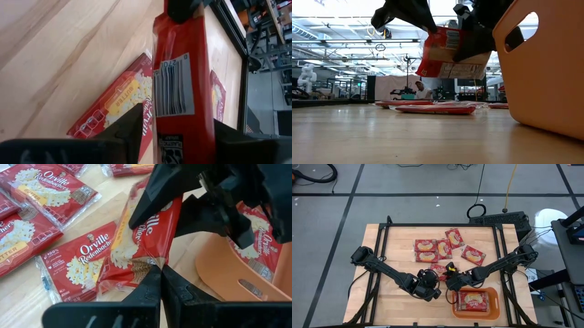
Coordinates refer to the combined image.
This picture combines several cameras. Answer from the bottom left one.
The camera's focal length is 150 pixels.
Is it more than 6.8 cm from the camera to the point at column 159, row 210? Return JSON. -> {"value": true}
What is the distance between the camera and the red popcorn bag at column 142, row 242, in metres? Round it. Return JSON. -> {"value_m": 0.12}
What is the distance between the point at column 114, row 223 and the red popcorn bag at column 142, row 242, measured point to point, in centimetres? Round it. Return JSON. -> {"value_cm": 17}
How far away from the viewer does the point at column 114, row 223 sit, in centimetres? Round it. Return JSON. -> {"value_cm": 27}
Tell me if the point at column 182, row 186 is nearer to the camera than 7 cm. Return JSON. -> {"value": false}
